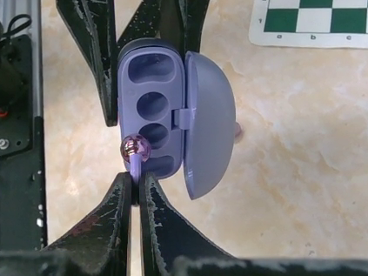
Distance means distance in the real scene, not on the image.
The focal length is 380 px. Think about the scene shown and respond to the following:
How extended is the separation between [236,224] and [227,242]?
2.0cm

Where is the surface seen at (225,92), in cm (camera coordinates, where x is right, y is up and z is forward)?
(1.5, 1.7, 14.1)

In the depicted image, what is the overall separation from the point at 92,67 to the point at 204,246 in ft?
0.404

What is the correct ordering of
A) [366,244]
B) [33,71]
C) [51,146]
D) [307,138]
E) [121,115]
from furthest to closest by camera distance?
1. [33,71]
2. [51,146]
3. [307,138]
4. [366,244]
5. [121,115]

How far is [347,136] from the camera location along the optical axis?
0.394m

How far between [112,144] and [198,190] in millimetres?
306

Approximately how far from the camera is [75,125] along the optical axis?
1.539ft

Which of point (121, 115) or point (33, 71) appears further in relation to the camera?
point (33, 71)

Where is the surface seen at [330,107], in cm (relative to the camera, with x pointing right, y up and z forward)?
(15.3, 3.2, 41.0)

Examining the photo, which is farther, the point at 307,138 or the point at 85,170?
the point at 85,170

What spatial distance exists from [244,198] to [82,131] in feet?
0.701

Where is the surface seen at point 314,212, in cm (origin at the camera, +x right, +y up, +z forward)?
(12.2, -7.0, 36.9)

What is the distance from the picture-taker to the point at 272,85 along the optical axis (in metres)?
0.436

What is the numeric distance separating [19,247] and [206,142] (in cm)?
35.2

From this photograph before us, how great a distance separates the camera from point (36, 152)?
1.515 feet

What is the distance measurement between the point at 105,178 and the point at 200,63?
0.315 meters

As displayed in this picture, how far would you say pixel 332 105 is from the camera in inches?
16.16

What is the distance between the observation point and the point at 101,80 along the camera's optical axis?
165mm

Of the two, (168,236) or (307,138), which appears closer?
(168,236)

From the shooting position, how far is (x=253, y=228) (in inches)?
14.71

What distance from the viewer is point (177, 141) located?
0.163 meters

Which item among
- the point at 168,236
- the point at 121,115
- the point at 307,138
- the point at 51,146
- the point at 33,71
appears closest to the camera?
the point at 168,236

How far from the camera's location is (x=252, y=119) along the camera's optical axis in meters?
0.422
